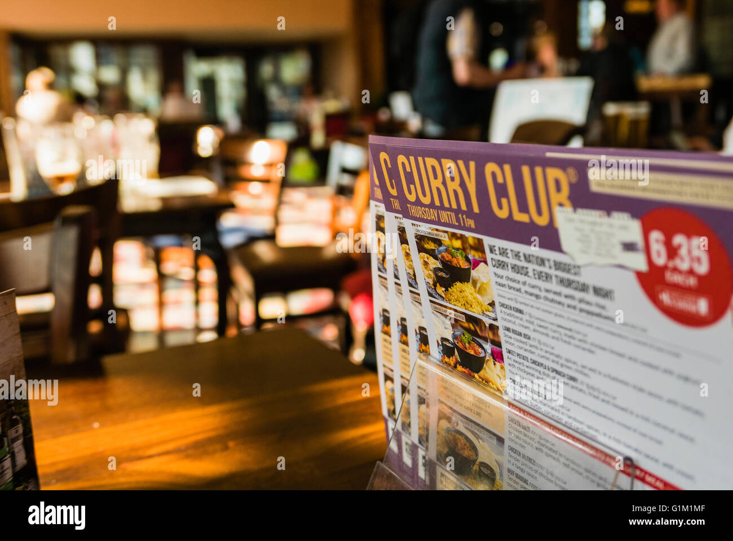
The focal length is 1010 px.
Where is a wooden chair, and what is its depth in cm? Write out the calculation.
Location: (295, 262)
Edges: (253, 281), (367, 203)
Apparent size = sqrt((367 - 253)^2 + (281 - 203)^2) = 138 px
True size ≈ 42.6 cm
Depth = focal length * true size / apparent size = 1010 * 42.6 / 138 = 311.8 cm
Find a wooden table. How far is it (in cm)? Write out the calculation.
Location: (212, 425)
Edges: (34, 427), (380, 410)
Apparent size = sqrt((380 - 34)^2 + (427 - 410)^2) = 346 px
True size ≈ 42.3 cm
Depth = focal length * true size / apparent size = 1010 * 42.3 / 346 = 123.5 cm
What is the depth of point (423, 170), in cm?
97.6
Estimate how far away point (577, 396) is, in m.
0.920
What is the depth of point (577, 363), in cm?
91.2
